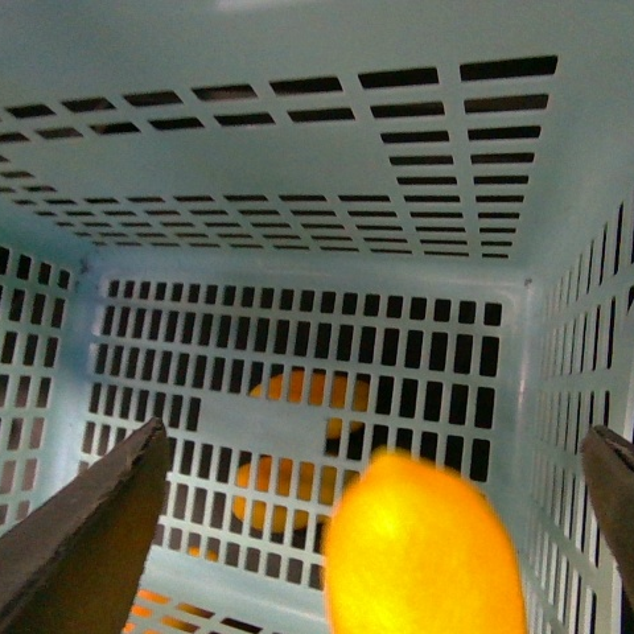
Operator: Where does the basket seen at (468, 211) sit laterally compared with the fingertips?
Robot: right 2 in
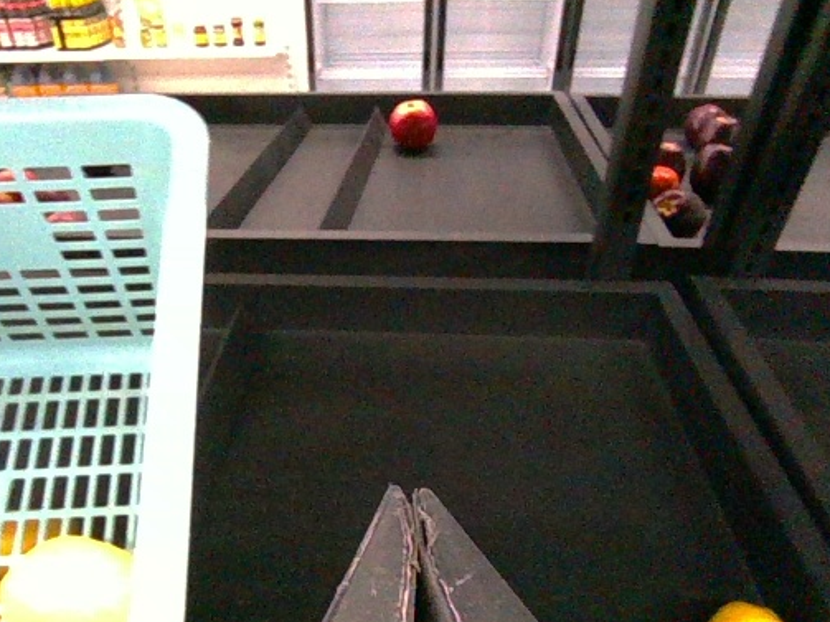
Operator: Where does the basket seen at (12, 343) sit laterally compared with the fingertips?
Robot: left 9 in
